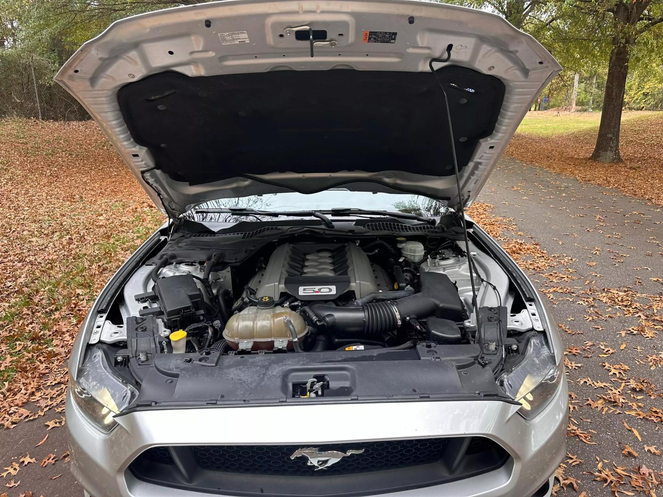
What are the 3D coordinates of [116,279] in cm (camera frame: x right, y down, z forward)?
(-121, 18, 248)

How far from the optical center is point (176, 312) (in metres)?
2.23

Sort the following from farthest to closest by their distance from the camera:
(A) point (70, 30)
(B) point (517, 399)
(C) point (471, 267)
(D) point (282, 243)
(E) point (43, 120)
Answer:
1. (E) point (43, 120)
2. (A) point (70, 30)
3. (D) point (282, 243)
4. (C) point (471, 267)
5. (B) point (517, 399)

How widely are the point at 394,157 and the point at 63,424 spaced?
9.37 ft

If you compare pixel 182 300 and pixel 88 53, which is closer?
pixel 88 53

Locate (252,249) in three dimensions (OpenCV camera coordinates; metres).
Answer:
(-0.54, 0.01, 3.01)

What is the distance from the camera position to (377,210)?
3.41 meters

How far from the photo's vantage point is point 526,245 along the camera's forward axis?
6402mm

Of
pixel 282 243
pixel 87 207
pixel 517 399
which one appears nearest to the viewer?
pixel 517 399

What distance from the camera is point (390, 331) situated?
7.57ft

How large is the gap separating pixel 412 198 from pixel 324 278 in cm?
127

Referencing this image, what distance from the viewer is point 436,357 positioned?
6.13ft

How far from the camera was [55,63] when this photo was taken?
1596 cm

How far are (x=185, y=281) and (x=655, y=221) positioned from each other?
7.90 metres

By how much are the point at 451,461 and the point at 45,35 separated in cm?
1296

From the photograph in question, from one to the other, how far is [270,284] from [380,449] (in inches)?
46.7

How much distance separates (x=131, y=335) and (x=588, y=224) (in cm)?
749

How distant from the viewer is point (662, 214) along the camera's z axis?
765 centimetres

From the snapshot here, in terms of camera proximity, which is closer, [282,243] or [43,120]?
[282,243]

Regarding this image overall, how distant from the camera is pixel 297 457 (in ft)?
5.26

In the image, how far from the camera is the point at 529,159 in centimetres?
1480

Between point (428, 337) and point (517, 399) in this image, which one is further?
point (428, 337)

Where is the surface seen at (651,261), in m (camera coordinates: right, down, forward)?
(4.08, 0.17, 5.61)
